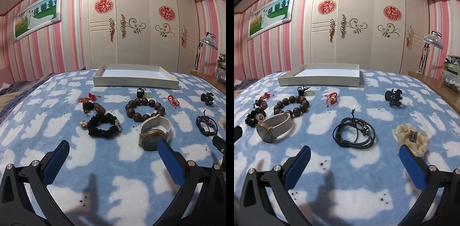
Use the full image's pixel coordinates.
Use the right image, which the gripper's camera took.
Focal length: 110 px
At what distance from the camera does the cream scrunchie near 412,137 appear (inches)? Roughly 5.9 inches.
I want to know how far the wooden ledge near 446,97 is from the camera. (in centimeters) Roughly 35.3 centimeters.
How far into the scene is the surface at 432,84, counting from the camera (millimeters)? Roughly 500 millimeters.
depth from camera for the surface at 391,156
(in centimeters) Roughly 14.4 centimeters.
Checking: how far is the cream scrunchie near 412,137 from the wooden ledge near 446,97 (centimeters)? Roughly 44.4 centimeters.
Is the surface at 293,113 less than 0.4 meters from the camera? Yes.
